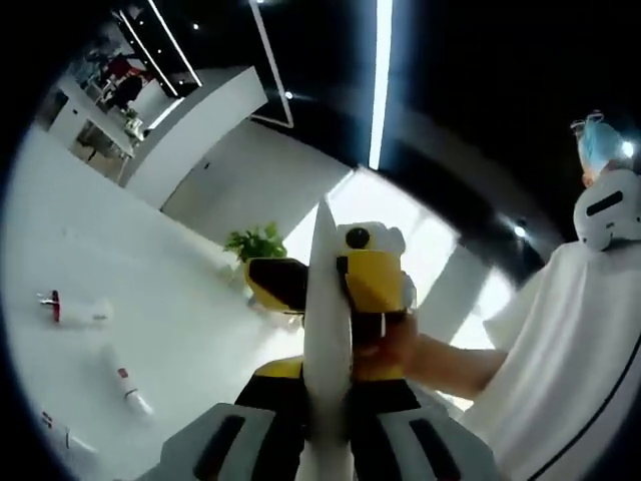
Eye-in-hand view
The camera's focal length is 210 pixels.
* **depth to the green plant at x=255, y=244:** 101.4 cm
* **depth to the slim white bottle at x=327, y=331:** 9.0 cm
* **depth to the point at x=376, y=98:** 141.0 cm
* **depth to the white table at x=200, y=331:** 44.9 cm
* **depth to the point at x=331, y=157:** 275.3 cm
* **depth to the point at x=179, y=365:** 29.2 cm
